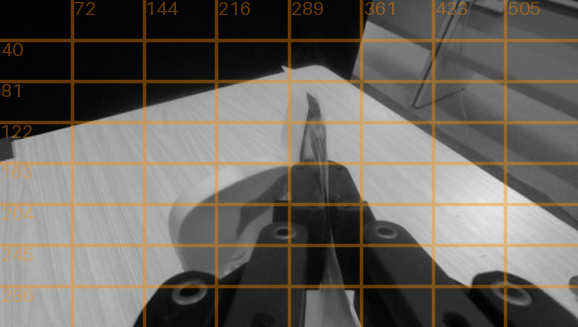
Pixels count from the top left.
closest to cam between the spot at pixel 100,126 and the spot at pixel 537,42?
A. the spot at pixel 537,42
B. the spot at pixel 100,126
B.
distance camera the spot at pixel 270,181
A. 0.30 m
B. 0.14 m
B.
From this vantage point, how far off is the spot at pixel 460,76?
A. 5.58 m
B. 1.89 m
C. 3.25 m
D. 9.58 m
B.
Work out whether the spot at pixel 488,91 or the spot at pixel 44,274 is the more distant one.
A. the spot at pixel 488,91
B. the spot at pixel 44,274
A.
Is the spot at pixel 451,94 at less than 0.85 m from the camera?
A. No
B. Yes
A.
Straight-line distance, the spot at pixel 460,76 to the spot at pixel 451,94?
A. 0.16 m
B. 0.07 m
A.
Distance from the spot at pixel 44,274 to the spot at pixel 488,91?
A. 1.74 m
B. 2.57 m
B.
